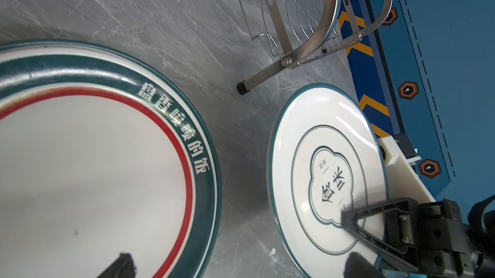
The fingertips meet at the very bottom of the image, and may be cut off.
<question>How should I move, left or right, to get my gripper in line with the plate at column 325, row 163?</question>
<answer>Hmm, right.</answer>
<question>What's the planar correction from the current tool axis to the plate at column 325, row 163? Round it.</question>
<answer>Shift 8 cm right and 4 cm down.</answer>
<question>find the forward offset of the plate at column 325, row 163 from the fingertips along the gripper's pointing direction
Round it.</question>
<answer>13 cm.</answer>
